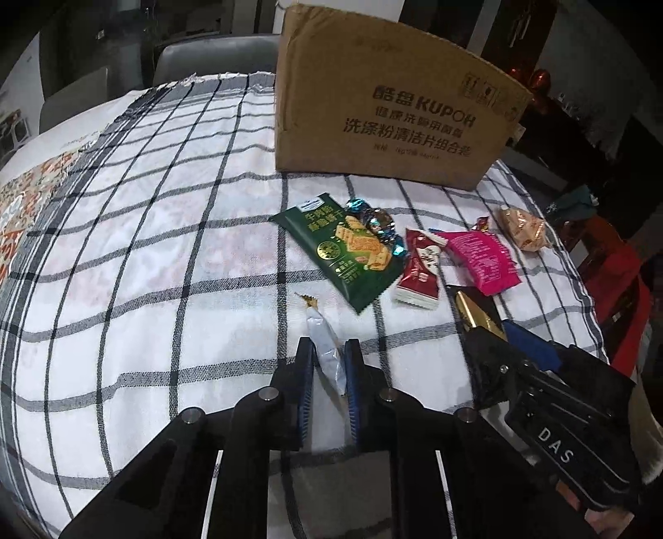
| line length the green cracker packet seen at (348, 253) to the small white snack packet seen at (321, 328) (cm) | 6 |
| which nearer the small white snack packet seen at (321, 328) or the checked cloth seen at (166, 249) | small white snack packet |
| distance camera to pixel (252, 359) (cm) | 13 |
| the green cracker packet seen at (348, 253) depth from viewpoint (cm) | 16 |
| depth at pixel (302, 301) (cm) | 15 |
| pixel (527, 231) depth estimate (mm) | 201 |
